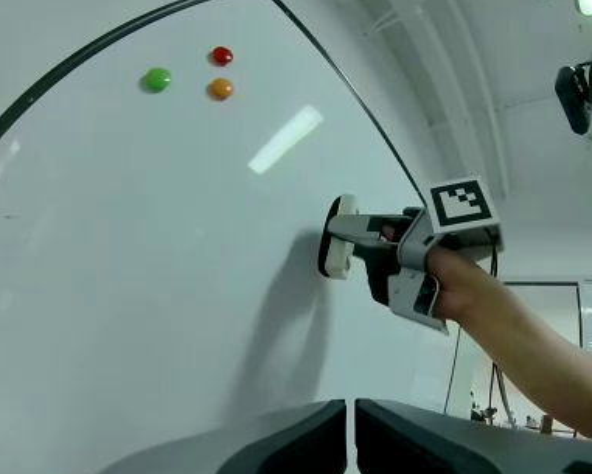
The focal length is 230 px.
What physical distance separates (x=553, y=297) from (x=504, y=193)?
1.276 meters

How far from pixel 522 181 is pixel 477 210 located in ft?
9.650

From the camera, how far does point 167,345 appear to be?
0.690ft

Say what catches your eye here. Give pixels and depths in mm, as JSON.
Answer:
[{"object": "eraser", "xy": [341, 264], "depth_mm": 279}]

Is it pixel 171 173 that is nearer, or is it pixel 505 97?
pixel 171 173

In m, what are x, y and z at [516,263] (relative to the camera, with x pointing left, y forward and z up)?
(-2.122, 1.659, -0.153)

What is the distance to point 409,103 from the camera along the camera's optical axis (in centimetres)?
174.8

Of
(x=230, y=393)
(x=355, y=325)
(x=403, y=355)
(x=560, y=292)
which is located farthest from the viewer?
(x=560, y=292)

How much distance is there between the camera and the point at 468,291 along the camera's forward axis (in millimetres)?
183

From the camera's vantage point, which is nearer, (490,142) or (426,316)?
(426,316)

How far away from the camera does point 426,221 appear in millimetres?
209

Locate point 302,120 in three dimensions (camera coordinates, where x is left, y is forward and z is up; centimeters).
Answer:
(-0.5, 38.5, 19.3)

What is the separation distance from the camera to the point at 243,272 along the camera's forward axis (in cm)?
27.8

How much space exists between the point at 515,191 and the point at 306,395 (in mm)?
3133

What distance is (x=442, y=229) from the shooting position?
0.627 ft

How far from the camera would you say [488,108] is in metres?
1.537

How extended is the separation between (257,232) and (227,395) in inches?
7.77

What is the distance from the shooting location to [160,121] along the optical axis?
9.89 inches
